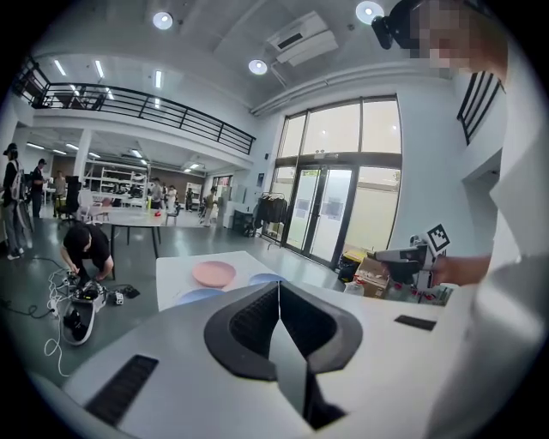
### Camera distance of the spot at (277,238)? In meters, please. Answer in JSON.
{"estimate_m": 4.05}

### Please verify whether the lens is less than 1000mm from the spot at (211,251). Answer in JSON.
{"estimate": false}

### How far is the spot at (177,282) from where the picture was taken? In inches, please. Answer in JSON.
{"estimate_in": 21}

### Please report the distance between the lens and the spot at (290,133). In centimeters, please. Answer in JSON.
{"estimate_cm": 403}

